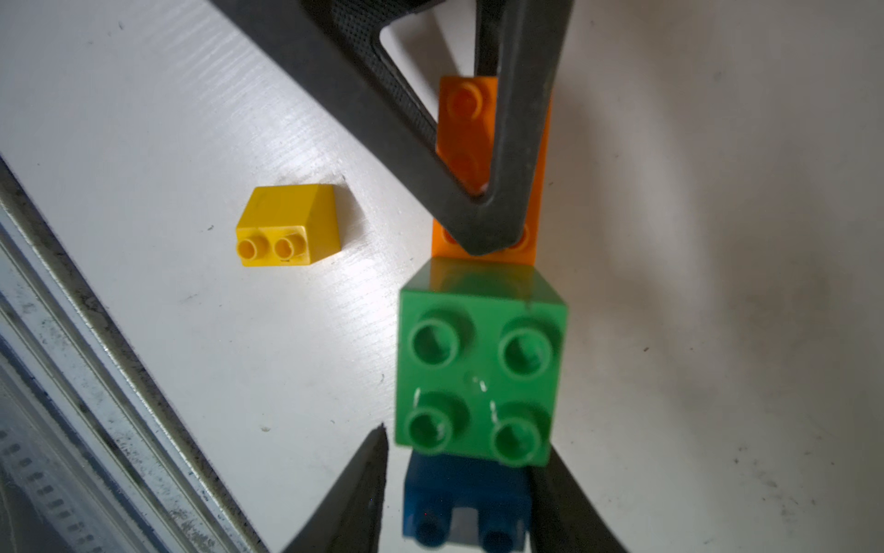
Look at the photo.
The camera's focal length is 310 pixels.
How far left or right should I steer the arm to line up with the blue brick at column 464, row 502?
0.4 centimetres right, roughly.
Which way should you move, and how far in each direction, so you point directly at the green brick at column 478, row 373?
Move 0.6 centimetres right and 4.1 centimetres up to align with the green brick at column 478, row 373.
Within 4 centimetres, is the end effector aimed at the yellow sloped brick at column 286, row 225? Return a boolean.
False
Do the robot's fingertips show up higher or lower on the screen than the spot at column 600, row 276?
The robot's fingertips are lower in the photo.
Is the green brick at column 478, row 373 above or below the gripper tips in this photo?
The green brick at column 478, row 373 appears above the gripper tips in the photo.
